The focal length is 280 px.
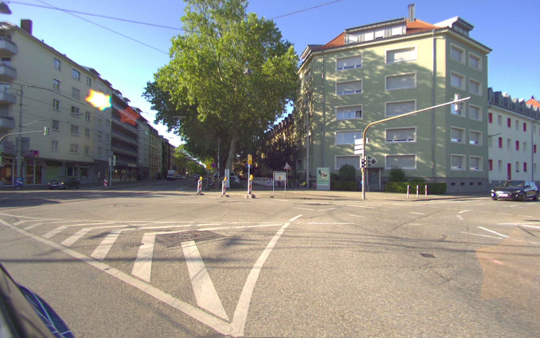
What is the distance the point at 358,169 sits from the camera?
32.6 meters

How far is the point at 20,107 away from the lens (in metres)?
32.1

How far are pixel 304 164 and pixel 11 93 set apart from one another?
3484cm

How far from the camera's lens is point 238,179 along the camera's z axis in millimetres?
34246

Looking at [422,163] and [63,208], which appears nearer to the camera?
[63,208]

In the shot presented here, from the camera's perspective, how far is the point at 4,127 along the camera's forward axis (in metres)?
31.5

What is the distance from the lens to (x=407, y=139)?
30.6 m

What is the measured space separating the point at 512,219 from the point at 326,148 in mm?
26090

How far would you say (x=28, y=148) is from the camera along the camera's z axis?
110 feet

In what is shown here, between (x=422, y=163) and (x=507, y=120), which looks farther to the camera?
(x=507, y=120)

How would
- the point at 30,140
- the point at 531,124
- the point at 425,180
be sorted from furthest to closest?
the point at 531,124 > the point at 30,140 > the point at 425,180

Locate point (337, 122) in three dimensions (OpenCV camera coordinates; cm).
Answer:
(860, -526, 3370)

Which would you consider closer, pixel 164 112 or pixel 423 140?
pixel 423 140

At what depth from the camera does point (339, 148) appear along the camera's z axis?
3356cm

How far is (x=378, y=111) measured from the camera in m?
31.8

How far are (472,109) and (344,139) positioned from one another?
1447 centimetres

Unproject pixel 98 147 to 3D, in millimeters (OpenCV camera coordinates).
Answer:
(-28886, -3458, 48499)

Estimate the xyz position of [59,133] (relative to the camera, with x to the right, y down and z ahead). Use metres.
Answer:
(-28.31, -4.57, 38.47)

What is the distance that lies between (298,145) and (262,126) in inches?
282

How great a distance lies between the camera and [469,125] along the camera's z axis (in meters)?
31.4

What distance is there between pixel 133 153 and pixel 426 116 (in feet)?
221

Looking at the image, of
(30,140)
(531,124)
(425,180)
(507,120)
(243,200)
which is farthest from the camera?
(531,124)

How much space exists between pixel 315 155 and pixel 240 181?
9785mm
